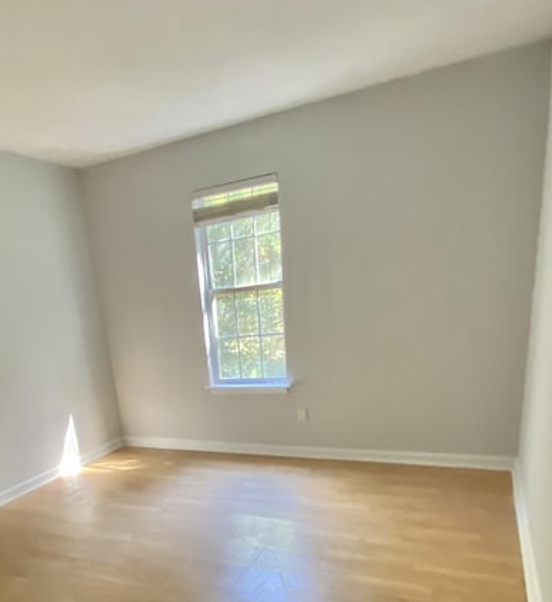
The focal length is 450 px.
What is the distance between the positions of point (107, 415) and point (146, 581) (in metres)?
2.17

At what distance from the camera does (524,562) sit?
6.91 feet

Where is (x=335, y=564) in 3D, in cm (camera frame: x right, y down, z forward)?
(28, 129, 212)

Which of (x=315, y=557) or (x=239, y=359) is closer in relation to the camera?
(x=315, y=557)

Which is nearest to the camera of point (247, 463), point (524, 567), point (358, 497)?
point (524, 567)

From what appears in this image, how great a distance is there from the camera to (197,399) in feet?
12.3

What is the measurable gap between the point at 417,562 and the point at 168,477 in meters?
1.86

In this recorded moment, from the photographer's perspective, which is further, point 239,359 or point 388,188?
point 239,359

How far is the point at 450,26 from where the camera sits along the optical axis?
252cm

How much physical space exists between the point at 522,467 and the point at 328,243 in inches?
71.1

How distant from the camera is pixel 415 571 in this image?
6.79 ft

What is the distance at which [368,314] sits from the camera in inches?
129

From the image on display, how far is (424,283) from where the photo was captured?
3140mm

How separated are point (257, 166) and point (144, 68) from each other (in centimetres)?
118

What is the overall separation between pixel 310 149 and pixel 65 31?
1.75m

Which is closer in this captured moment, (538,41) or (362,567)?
(362,567)

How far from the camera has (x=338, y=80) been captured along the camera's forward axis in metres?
2.95

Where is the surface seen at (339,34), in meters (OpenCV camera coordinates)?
(0.27, -1.25, 2.42)

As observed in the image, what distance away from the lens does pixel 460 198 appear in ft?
9.98

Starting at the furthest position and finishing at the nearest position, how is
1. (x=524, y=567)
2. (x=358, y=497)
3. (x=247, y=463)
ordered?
(x=247, y=463), (x=358, y=497), (x=524, y=567)

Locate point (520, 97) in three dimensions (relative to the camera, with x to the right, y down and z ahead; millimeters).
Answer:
(1305, -1090, 2899)

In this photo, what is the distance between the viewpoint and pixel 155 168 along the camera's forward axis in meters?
3.67

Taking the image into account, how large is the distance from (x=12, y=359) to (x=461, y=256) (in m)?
3.16
